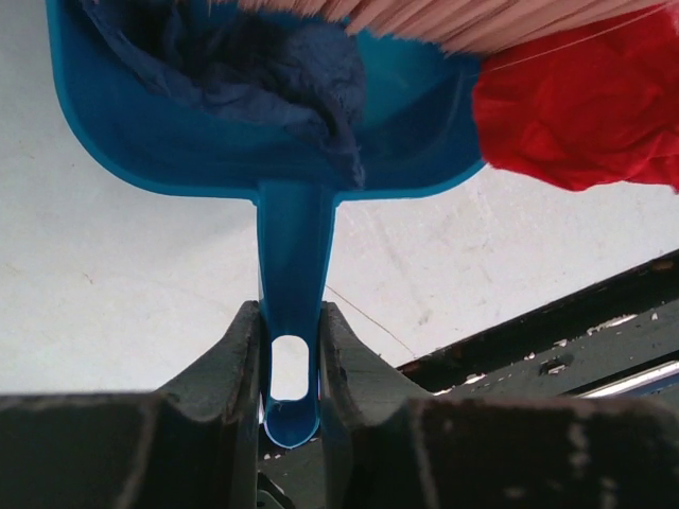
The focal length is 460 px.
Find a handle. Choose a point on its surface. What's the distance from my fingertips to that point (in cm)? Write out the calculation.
Where the fingertips would meet: at (296, 310), depth ≈ 14.9 cm
Handle: at (297, 204), depth ≈ 11.8 cm
Ahead = object depth - fingertip depth = 11.8 - 14.9 = -3.1 cm
Right of the fingertips ≈ 0.1 cm
Down from the fingertips ≈ -3.1 cm
Distance = sqrt(ahead^2 + right^2 + down^2) = sqrt((-3.1)^2 + 0.1^2 + (-3.1)^2) = 4.4 cm
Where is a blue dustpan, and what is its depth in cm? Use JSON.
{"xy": [181, 153], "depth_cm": 12.4}
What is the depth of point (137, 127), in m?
0.121
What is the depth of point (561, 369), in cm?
24.5
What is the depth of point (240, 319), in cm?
12.4
